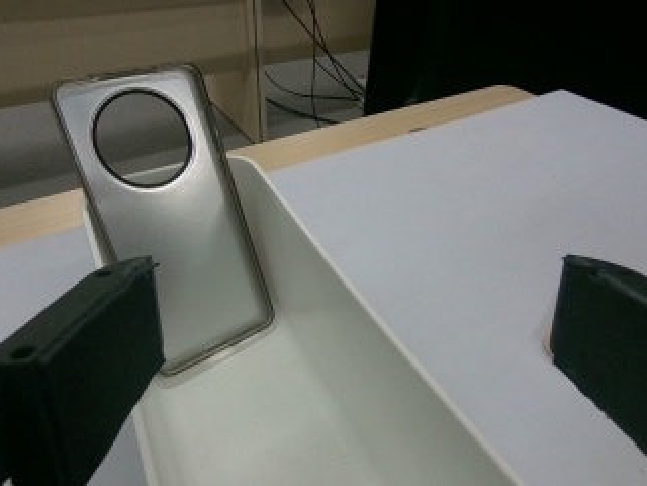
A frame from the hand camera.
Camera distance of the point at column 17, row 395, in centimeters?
Its depth is about 5.7 centimeters.
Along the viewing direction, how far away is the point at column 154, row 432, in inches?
Roughly 8.7 inches.
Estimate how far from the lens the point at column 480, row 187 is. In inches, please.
Close to 16.9 inches.
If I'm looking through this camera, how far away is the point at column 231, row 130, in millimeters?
Roughly 1928 millimeters.
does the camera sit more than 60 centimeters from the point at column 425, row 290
No
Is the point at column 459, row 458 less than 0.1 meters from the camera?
No
